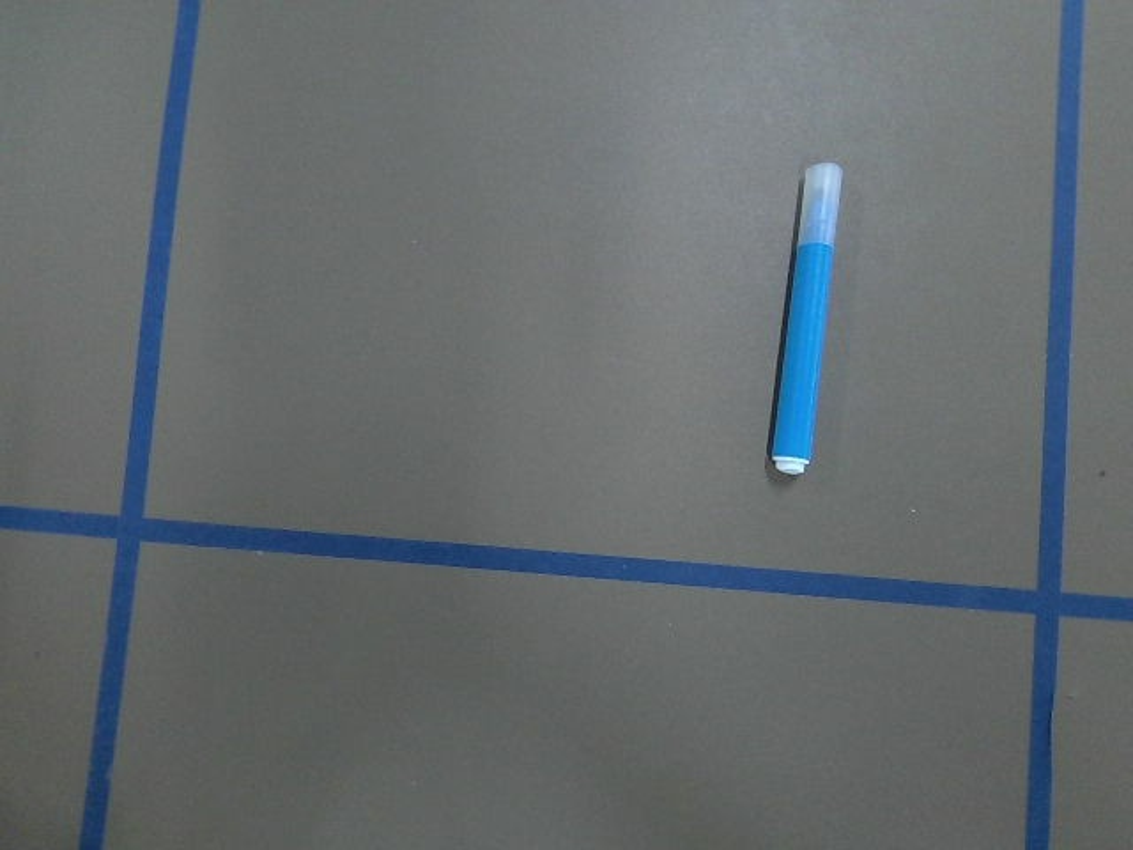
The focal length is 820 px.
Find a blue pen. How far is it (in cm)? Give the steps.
Position in the image: (792, 447)
Edge pixels: (789, 474), (824, 164)
Apparent span = sqrt((824 - 789)**2 + (474 - 164)**2) = 312 px
True span ~ 13.4 cm
Depth = focal length * true span / apparent span = 820 * 13.4 / 312 = 35.2 cm
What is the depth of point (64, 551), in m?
0.35
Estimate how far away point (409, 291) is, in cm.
36.0
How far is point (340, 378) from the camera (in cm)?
35.7
